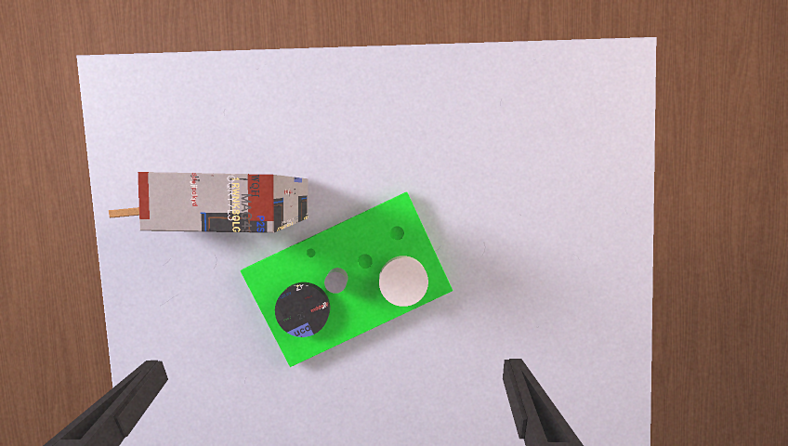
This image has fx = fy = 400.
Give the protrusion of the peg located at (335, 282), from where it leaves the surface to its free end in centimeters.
around 1.8 cm
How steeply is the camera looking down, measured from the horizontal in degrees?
around 85 deg
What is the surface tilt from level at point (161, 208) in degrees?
around 0 deg
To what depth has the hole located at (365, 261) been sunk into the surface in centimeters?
around 0.4 cm
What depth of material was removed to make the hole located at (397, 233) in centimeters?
around 0.3 cm
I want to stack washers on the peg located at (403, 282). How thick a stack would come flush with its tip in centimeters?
around 1.1 cm
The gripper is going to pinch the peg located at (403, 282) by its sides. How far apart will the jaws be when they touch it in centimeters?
around 4.4 cm
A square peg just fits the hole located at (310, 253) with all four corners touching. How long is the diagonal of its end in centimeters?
around 0.8 cm
